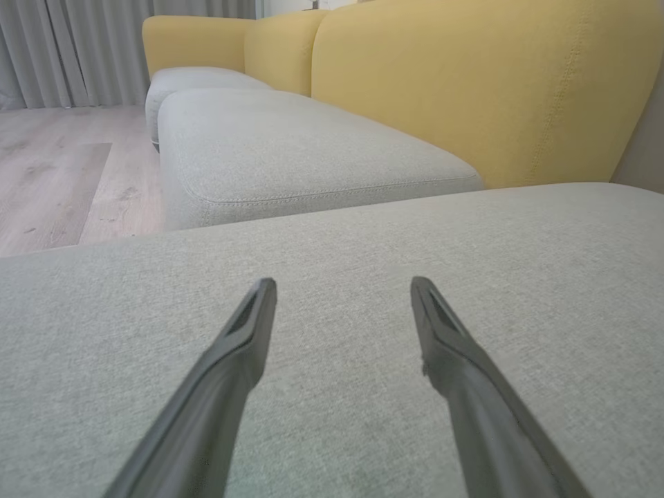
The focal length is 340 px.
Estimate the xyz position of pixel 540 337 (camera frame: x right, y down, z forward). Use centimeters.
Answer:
(11.4, 4.9, 17.8)

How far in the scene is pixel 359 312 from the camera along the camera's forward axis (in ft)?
0.627

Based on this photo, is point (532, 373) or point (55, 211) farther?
point (55, 211)

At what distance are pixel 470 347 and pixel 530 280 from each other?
7.22 inches

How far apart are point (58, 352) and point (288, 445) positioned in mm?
124

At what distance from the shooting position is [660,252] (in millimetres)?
276

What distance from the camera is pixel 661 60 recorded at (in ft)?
2.055

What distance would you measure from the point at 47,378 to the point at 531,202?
44.2cm

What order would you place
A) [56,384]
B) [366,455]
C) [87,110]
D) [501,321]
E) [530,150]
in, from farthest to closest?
[87,110] > [530,150] > [501,321] > [56,384] > [366,455]

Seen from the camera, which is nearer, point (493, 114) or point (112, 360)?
point (112, 360)

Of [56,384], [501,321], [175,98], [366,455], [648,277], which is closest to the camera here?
[366,455]

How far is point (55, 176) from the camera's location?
4.659 ft

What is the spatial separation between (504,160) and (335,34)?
0.872 metres

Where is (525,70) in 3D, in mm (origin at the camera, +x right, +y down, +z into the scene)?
(345, -321, 594)

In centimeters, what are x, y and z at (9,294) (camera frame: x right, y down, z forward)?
(-20.0, 2.8, 20.6)

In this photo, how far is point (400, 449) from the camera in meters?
0.125

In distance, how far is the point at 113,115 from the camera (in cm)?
255.6

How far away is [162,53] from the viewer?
93.08 inches

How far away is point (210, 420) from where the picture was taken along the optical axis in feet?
0.203

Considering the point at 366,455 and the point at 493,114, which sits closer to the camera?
the point at 366,455

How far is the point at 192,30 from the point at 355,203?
2.472 meters

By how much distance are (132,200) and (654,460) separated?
1.421 meters

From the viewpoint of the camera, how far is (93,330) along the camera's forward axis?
0.577ft
